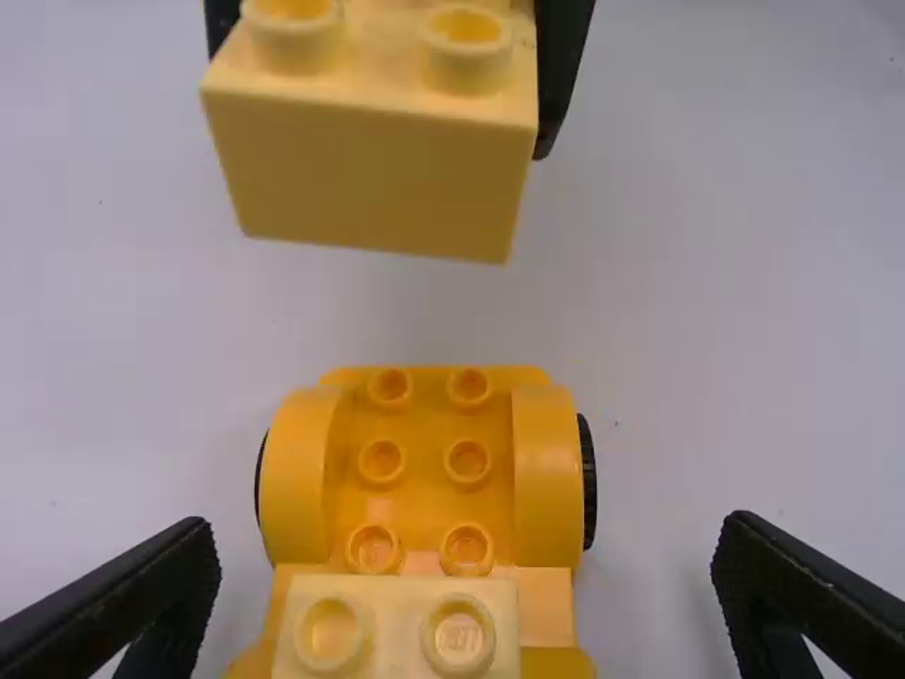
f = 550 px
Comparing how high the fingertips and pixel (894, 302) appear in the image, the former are lower.
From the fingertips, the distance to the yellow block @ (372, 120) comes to 0.07 m.
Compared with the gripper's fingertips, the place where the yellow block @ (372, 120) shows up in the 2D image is higher.
